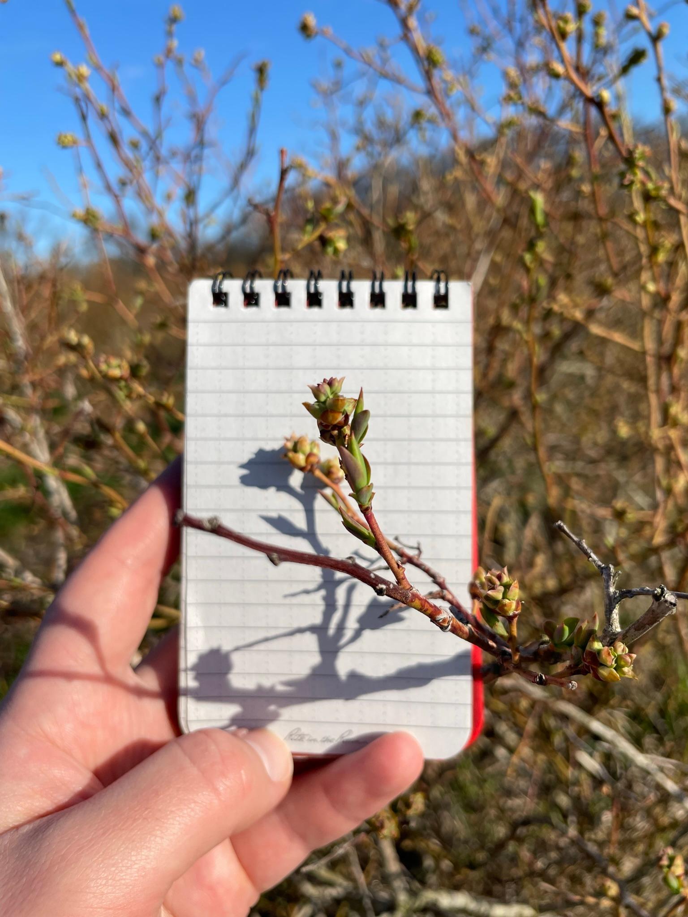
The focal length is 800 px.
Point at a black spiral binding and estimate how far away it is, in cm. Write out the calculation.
Pixel: (340, 288)
Edge pixels: (210, 288), (449, 292)
Size in pixels = sqrt((449 - 210)^2 + (292 - 288)^2) = 239 px
Real size ≈ 6.7 cm
Distance from the camera = focal length * real size / size in pixels = 800 * 6.7 / 239 = 22.4 cm
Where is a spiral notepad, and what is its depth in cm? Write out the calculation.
Pixel: (253, 490)
Edge pixels: (323, 751), (327, 281)
Size in pixels = sqrt((327 - 323)^2 + (751 - 281)^2) = 470 px
Real size ≈ 13.0 cm
Distance from the camera = focal length * real size / size in pixels = 800 * 13.0 / 470 = 22.1 cm
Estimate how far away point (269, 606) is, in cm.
22.4
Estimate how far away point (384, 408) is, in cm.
22.2
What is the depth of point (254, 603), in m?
0.225
